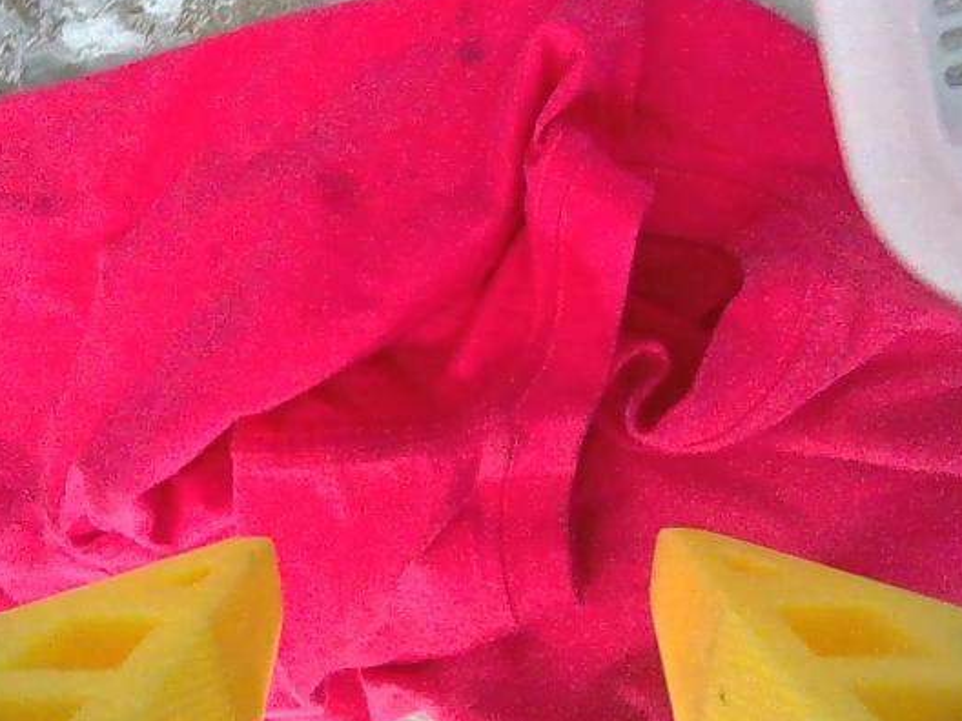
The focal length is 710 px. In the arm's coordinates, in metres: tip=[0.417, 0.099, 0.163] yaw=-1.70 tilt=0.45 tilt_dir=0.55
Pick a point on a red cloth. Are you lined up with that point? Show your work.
Red cloth: pixel (452, 288)
Spot straight below the gripper: (578, 389)
Offset right in the image ≈ -0.038 m
Offset up in the image ≈ 0.027 m
Image right, in the arm's axes = (cos(yaw), sin(yaw)) = (cos(-1.70), sin(-1.70)) = (-0.129, -0.992)
Image up, in the arm's axes = (-sin(yaw), cos(yaw)) = (0.992, -0.129)
Move = offset right · image right + offset up · image up = -0.038 · (-0.129, -0.992) + 0.027 · (0.992, -0.129) = (0.032, 0.034) m
Target = tip + move = (0.417, 0.099) + (0.032, 0.034) = (0.449, 0.133) m
Distance to move = √(0.032² + 0.034²) = 0.047 m
Lined up (within 0.02 m)? 0.047 ≥ 0.02, so no
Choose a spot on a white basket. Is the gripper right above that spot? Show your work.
White basket: pixel (911, 48)
Spot straight below the gripper: (578, 389)
Offset right in the image ≈ 0.060 m
Offset up in the image ≈ 0.070 m
Image right, in the arm's axes = (cos(yaw), sin(yaw)) = (cos(-1.70), sin(-1.70)) = (-0.129, -0.992)
Image up, in the arm's axes = (-sin(yaw), cos(yaw)) = (0.992, -0.129)
Move = offset right · image right + offset up · image up = 0.060 · (-0.129, -0.992) + 0.070 · (0.992, -0.129) = (0.062, -0.069) m
Target = tip + move = (0.417, 0.099) + (0.062, -0.069) = (0.479, 0.030) m
Distance to move = √(0.062² + (-0.069)²) = 0.093 m
Lined up (within 0.02 m)? 0.093 ≥ 0.02, so no
